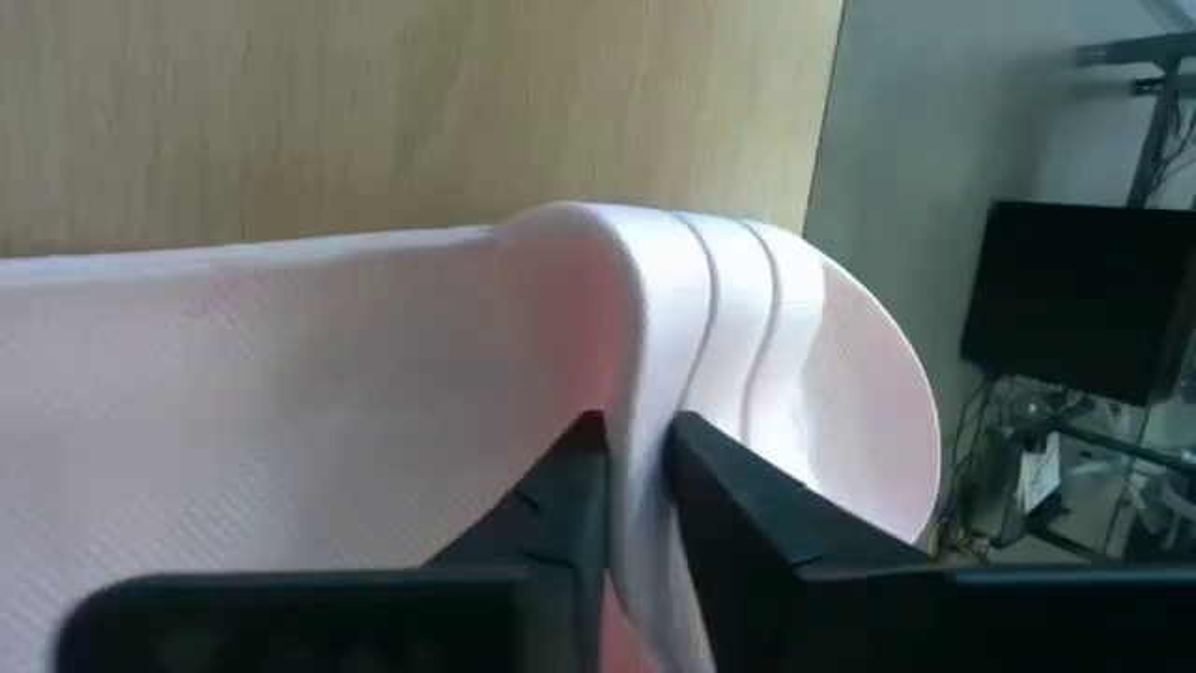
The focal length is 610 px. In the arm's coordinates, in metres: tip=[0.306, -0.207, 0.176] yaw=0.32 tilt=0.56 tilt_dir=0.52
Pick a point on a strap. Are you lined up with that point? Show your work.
Strap: at (636, 356)
Spot straight below the gripper: (574, 392)
Error right in the picture ≈ -0.004 m
Error up in the picture ≈ 0.016 m
Picture right, in the arm's axes = (cos(yaw), sin(yaw)) = (cos(0.32), sin(0.32)) = (0.949, 0.315)
Picture up, in the arm's axes = (-sin(yaw), cos(yaw)) = (-0.315, 0.949)
Move = error right * picture right + error up * picture up = -0.004 * (0.949, 0.315) + 0.016 * (-0.315, 0.949) = (-0.009, 0.014) m
New position = tip + move = (0.306, -0.207) + (-0.009, 0.014) = (0.297, -0.193) m
Length of the move = sqrt((-0.009)^2 + 0.014^2) = 0.017 m
Lined up (within 0.02 m)? 0.017 < 0.02, so yes
